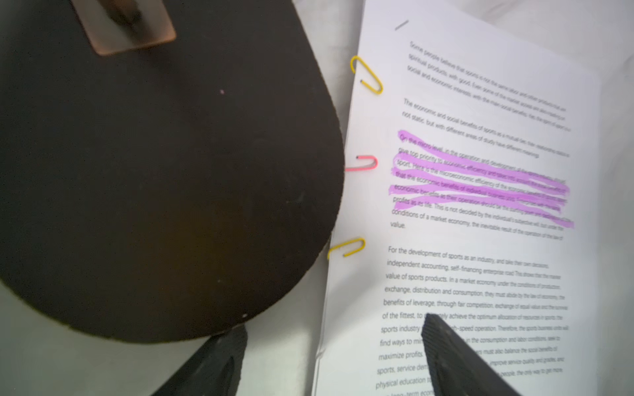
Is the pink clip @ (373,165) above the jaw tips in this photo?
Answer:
Yep.
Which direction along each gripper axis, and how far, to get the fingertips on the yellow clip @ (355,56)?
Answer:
1.4 centimeters to the right, 9.8 centimeters up, 7.4 centimeters forward.
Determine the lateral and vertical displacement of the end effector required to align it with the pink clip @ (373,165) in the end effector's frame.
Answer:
2.4 centimeters to the right, 4.9 centimeters up.
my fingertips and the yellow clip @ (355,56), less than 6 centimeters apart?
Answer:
Nope.
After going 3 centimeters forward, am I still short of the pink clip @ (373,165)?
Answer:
Yep.
